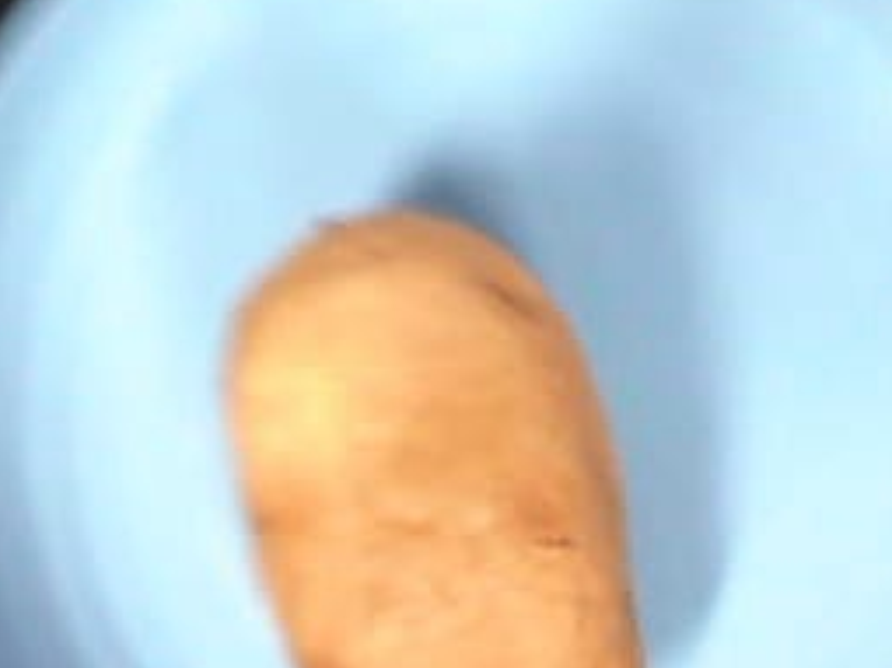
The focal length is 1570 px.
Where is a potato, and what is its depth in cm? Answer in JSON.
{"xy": [428, 470], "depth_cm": 20.9}
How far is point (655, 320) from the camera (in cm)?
26.3
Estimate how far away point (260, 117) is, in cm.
26.4
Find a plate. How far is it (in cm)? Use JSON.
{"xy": [606, 15], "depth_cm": 26.2}
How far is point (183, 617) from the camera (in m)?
0.263
